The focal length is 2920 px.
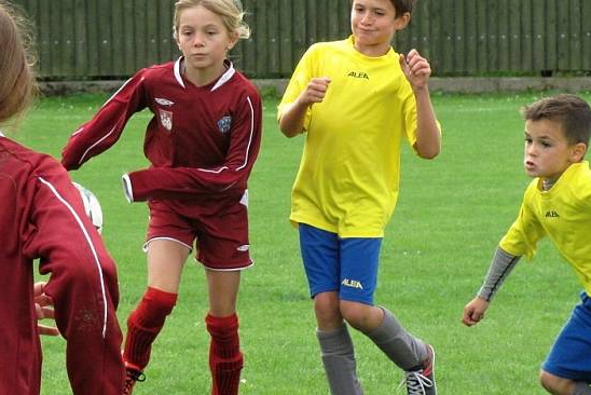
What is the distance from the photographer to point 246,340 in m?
15.5

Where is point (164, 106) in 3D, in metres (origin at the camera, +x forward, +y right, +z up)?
(11.74, -0.53, 0.37)

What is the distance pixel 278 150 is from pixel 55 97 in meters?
10.4

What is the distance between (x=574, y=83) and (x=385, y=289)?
24.4 meters

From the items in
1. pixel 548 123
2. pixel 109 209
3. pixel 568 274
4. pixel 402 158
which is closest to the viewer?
pixel 548 123

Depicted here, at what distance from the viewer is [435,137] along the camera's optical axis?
11415 millimetres

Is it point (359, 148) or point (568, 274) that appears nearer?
point (359, 148)

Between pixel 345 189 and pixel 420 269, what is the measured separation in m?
7.94

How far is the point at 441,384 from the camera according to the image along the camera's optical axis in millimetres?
13626

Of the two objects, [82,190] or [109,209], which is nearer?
[82,190]

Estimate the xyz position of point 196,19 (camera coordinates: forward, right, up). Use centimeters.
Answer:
(1157, -39, 70)

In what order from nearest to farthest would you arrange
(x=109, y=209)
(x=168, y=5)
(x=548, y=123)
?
(x=548, y=123), (x=109, y=209), (x=168, y=5)

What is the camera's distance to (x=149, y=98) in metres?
11.8

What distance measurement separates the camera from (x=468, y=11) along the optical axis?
41414 mm

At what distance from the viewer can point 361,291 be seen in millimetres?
11543

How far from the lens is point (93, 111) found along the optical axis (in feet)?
126

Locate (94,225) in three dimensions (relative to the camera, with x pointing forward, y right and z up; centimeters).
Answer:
(605, -42, -6)

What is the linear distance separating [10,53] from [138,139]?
2732cm

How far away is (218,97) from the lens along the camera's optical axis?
1170 centimetres

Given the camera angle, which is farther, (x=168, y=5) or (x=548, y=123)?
(x=168, y=5)

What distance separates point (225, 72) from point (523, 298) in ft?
20.3

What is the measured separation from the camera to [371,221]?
11591 mm

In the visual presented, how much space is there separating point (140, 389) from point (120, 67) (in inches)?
1089
